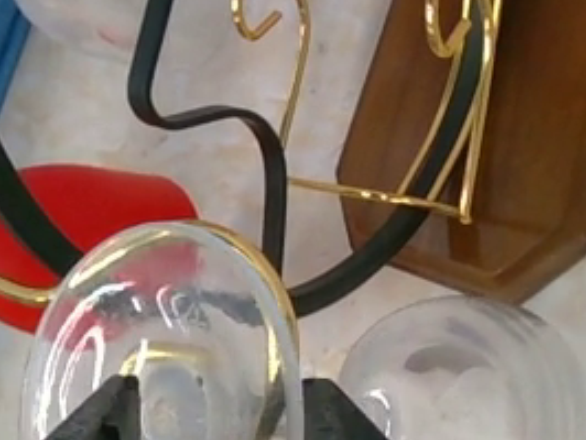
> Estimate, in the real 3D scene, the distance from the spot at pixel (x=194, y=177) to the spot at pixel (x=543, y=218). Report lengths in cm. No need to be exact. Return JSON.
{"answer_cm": 23}
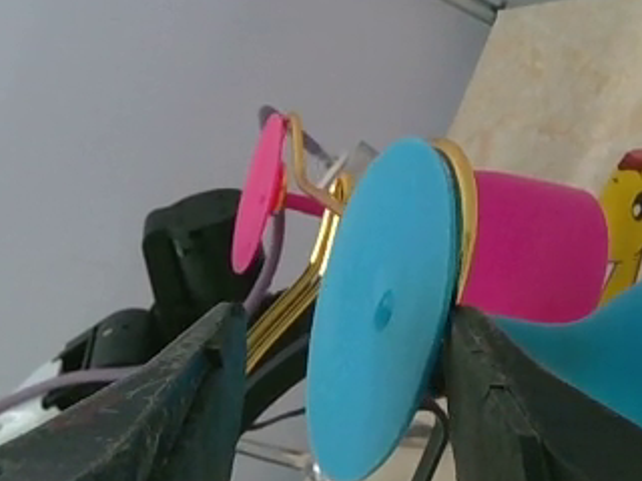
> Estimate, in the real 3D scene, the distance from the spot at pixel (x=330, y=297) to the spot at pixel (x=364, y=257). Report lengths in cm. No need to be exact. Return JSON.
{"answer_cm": 2}
